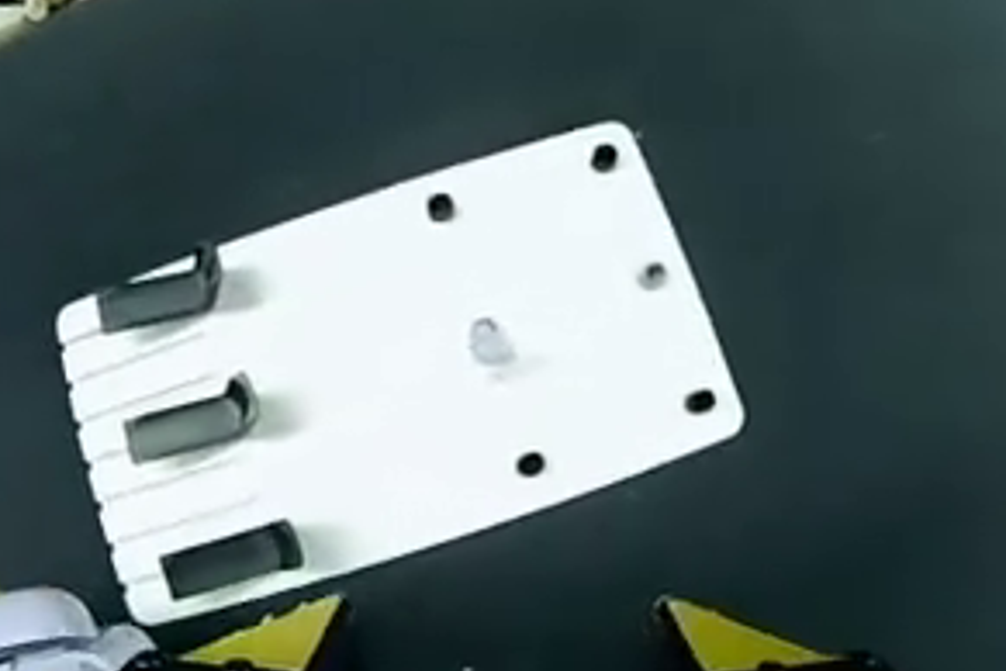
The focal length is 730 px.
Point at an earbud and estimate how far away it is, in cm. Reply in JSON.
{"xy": [492, 347], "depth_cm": 29.5}
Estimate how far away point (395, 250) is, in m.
0.33
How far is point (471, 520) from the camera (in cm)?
30.7
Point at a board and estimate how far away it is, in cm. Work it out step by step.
Pixel: (561, 437)
Opposite edges: (335, 205), (446, 539)
Size in the image = √((446 - 335)² + (539 - 205)²) = 352 px
Physical size ≈ 16.0 cm
Depth = focal length · physical size / size in the image = 730 · 16.0 / 352 = 33.2 cm
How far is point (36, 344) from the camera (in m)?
0.32
